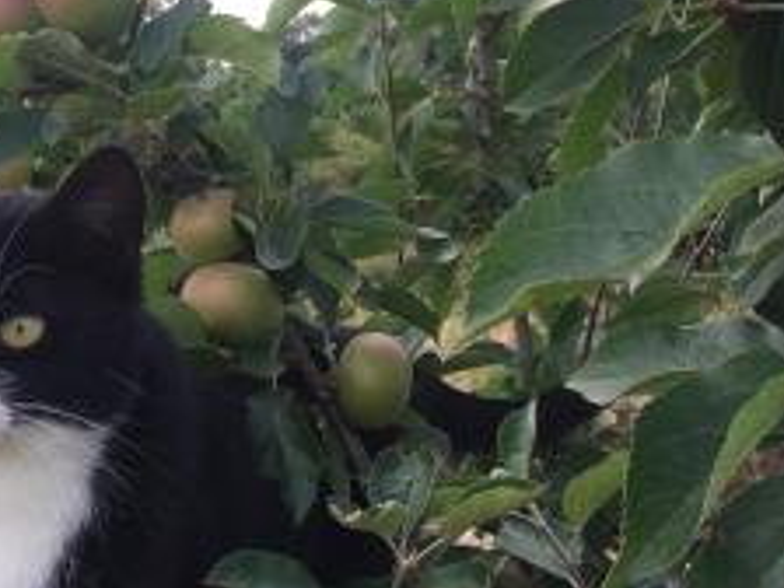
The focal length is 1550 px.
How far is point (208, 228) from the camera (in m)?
1.159
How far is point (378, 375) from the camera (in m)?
1.162
